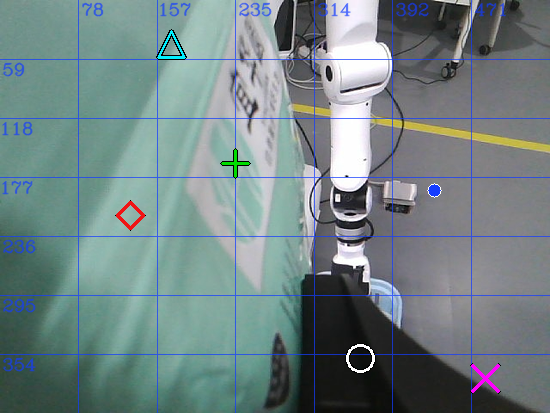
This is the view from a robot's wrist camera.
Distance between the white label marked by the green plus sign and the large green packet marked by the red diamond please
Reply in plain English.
Around 2.5 centimetres, point to point.

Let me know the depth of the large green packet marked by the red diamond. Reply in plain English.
Roughly 6.0 centimetres from the viewpoint.

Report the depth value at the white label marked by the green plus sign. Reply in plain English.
It's 8.0 centimetres away.

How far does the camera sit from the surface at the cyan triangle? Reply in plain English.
About 7.8 centimetres from the camera.

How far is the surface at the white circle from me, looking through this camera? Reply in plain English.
Its depth is about 8.1 centimetres.

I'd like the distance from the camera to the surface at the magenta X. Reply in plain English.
118.6 centimetres, roughly.

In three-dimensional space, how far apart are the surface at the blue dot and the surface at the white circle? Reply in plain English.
About 173.8 centimetres apart.

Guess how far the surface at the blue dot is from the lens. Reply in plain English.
Somewhere near 170.2 centimetres.

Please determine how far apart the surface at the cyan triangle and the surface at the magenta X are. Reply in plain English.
Just about 137.4 centimetres.

